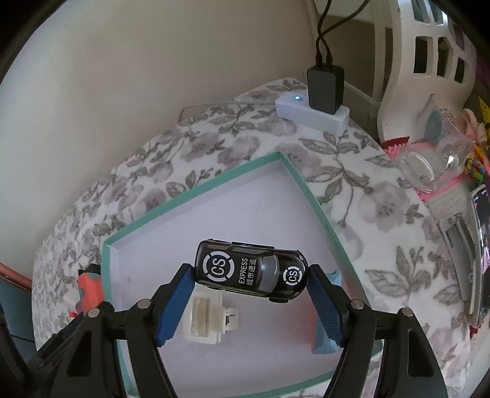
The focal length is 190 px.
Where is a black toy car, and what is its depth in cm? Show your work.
Position in the image: (254, 270)
Endpoints: (247, 294), (255, 245)
Apparent span = √((255 - 247)² + (294 - 245)²) = 50 px
Actual span ≈ 2.9 cm
Distance from the camera = focal length × actual span / apparent span = 190 × 2.9 / 50 = 11.0 cm
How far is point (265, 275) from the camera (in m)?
0.100
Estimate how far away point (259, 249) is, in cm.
10.8
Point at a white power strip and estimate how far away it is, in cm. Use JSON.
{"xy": [291, 105], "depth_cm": 25.1}
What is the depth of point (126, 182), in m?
0.331
